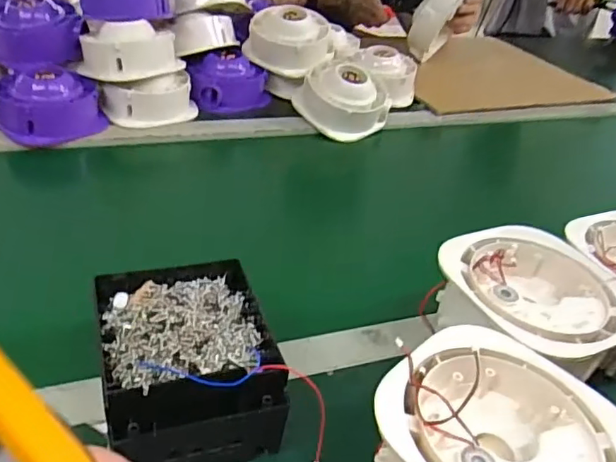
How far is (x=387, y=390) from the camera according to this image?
0.336 metres

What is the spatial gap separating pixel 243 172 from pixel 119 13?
1.431 feet

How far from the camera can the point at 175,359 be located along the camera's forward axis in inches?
14.46

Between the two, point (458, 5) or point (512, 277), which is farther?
point (458, 5)

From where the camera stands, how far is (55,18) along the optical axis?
0.780 m

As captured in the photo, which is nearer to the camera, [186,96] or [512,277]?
[512,277]

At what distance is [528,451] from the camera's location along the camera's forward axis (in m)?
0.347

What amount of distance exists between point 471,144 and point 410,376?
57.48 inches

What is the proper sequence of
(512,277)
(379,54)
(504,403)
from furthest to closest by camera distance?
(379,54)
(512,277)
(504,403)

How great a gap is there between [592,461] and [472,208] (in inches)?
61.51

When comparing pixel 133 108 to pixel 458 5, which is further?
pixel 458 5

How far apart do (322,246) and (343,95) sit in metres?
0.521

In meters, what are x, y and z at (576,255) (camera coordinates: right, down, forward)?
(0.236, 0.022, 0.498)

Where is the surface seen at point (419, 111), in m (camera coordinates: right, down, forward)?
(0.195, -0.209, 0.975)

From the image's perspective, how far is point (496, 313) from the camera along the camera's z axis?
0.418 m

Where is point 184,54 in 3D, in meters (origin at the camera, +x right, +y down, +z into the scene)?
(-0.197, -0.280, 0.854)

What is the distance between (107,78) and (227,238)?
0.510 metres

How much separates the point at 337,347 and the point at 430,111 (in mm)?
614

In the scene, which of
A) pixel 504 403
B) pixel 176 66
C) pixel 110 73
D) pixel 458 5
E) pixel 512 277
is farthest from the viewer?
pixel 458 5

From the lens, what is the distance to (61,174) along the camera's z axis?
0.761m

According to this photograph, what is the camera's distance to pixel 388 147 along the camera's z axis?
1336 millimetres

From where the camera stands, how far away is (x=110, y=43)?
2.368 feet

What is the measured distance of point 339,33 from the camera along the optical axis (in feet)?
3.617
